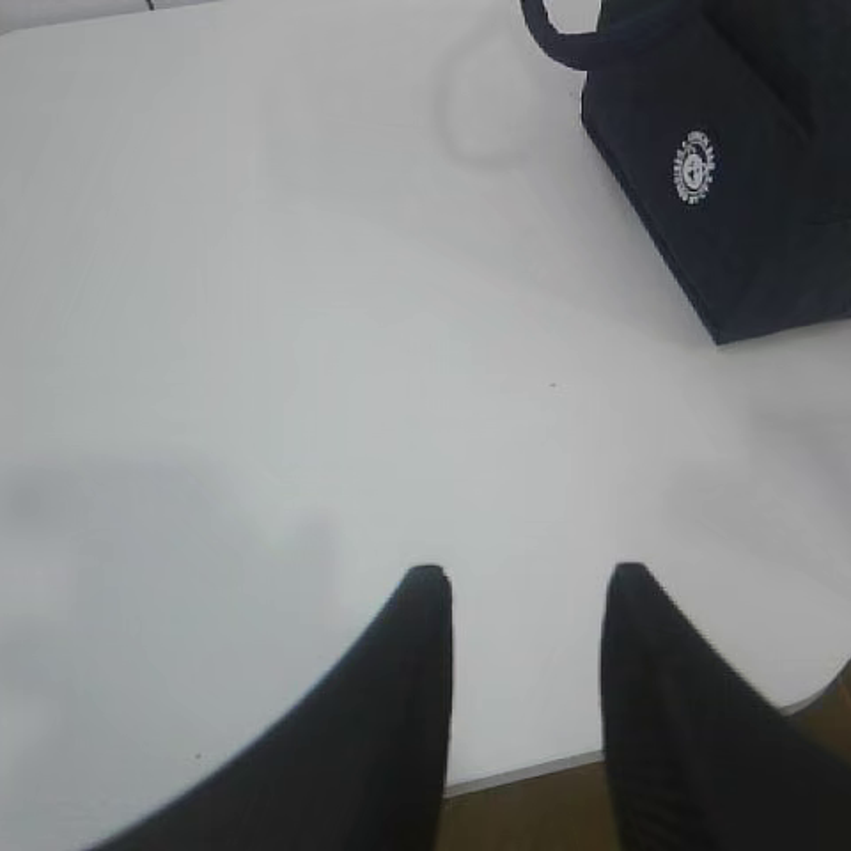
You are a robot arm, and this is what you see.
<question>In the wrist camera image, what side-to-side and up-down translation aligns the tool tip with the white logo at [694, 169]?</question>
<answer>9.0 cm to the right, 2.3 cm up</answer>
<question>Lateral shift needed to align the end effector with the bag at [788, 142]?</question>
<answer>11.7 cm to the right</answer>
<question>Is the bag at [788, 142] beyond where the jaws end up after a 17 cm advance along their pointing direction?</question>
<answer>Yep</answer>
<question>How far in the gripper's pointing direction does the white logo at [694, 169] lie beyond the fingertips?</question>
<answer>36.7 cm</answer>
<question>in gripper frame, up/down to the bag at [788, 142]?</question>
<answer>4.2 cm up</answer>
